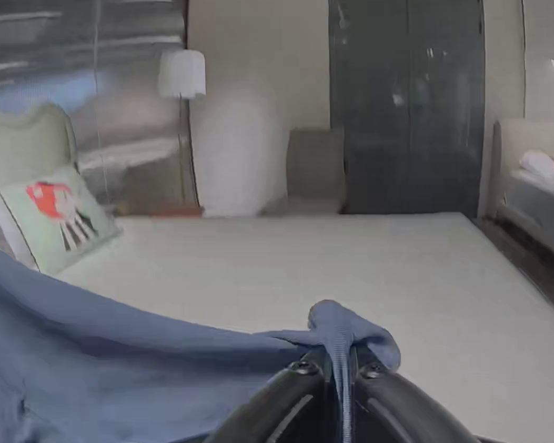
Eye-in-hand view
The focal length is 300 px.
Prompt: What's the distance to the point at (536, 405) from the camera position? Answer in a sentence.
Response: In camera coordinates, the point at (536, 405) has a depth of 0.27 metres.

Prompt: how far is the point at (423, 174) from the point at (460, 104) in real life
Answer in a sentence.
Response: distance from the point at (460, 104) to the point at (423, 174) is roughly 0.76 metres

Prompt: I want to know how far the point at (171, 62) is from the point at (125, 150). Answer in a sentence.
Response: Going straight from the point at (171, 62) to the point at (125, 150) covers 0.70 metres.

Prompt: I need to know: is the point at (460, 104) nearer the camera than the point at (171, 62) is?
Response: nope

Prompt: What's the camera's distance to the point at (523, 157)? Answer in a sentence.
Response: The photo places the point at (523, 157) at a depth of 1.92 metres.

